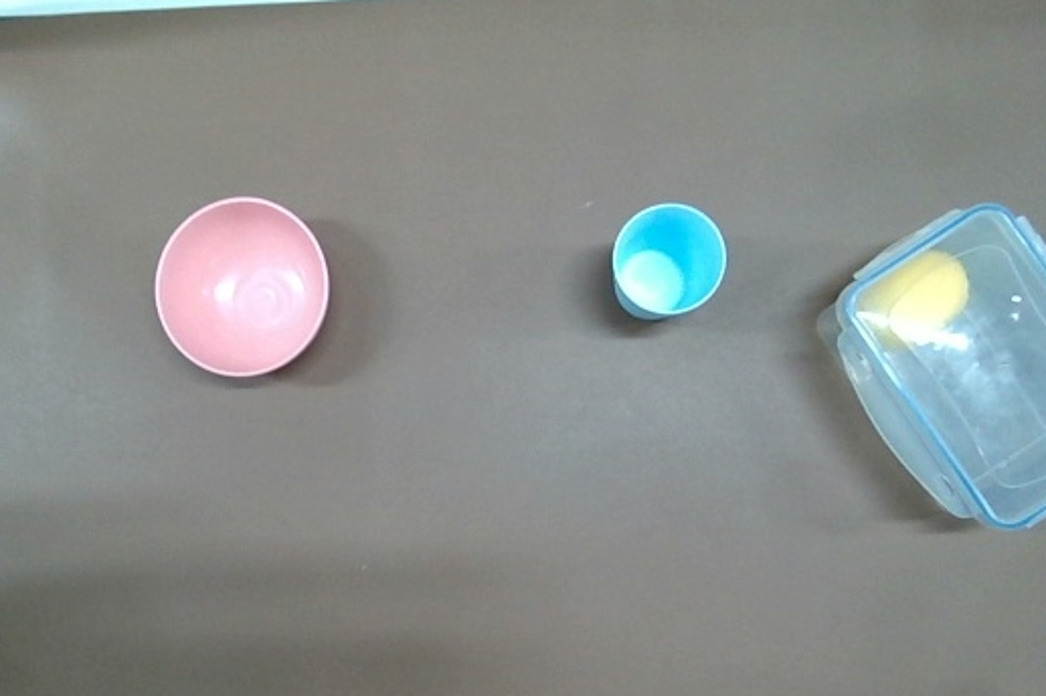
the on-screen vertical direction for getting the single cup to the container at x=976, y=367 is down
From the camera's view, relative to the single cup, the pink bowl at x=239, y=288 is on the left.
The position of the pink bowl at x=239, y=288, relative to the container at x=976, y=367 in the camera's left/right, up/down and forward/back directions, is 0.53 meters left, 0.07 meters up and 0.09 meters forward.
